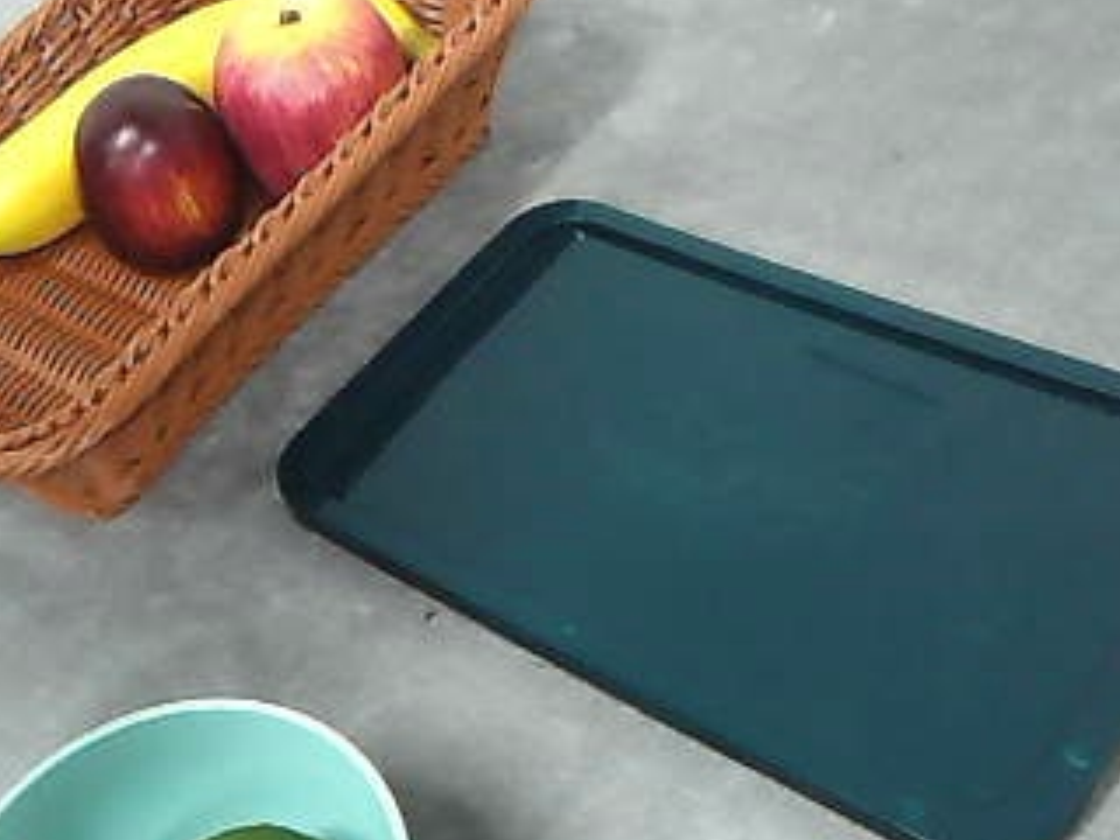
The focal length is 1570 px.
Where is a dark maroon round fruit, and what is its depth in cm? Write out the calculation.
Position in the image: (159, 169)
Opposite edges: (82, 204), (228, 145)
Apparent size = sqrt((228 - 82)^2 + (204 - 145)^2) = 157 px
Actual size ≈ 5.8 cm
Depth = focal length * actual size / apparent size = 1570 * 5.8 / 157 = 58.0 cm
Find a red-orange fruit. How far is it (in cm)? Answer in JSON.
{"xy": [313, 71], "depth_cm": 54.8}
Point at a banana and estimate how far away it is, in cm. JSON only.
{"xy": [54, 145], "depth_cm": 59.2}
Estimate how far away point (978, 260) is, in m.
0.509
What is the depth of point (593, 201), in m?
0.573
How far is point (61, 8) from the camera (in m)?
0.628
